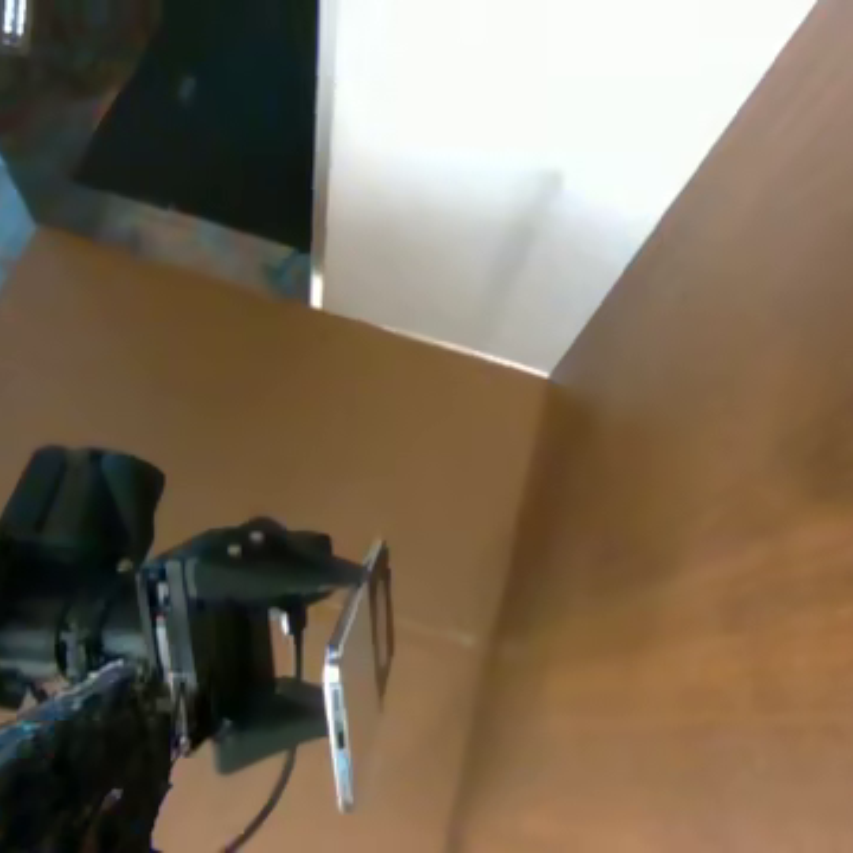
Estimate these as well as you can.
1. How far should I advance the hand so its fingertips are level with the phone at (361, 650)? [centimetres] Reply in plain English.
To be level with the phone at (361, 650), the gripper must still advance 20.5 centimetres.
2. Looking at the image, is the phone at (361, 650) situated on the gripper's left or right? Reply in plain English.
With respect to the fingers, the phone at (361, 650) is located on the left.
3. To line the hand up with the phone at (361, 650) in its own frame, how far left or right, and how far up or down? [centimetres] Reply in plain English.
To center the phone at (361, 650) on the tool axis, the gripper moves 8.4 centimetres to the left and 16.9 centimetres down.
